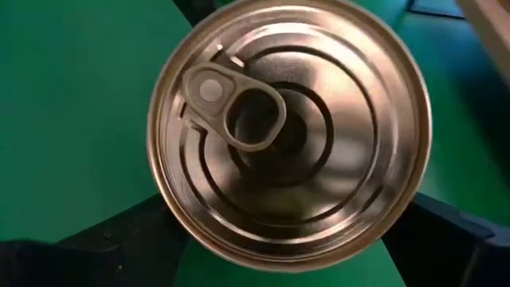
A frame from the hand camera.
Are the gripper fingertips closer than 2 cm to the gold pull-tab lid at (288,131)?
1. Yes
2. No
2
